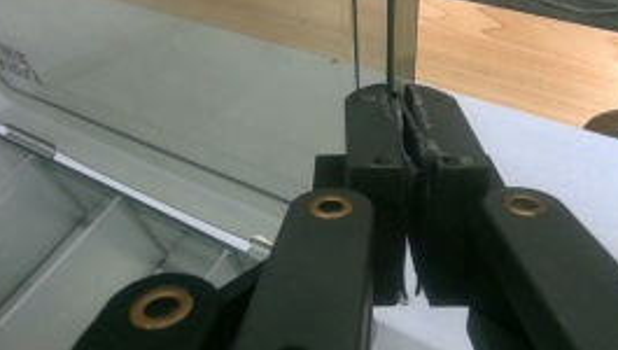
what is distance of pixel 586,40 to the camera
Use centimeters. 27.6 centimeters
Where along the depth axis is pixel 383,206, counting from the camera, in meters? 0.081 meters
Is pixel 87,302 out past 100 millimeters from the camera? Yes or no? Yes
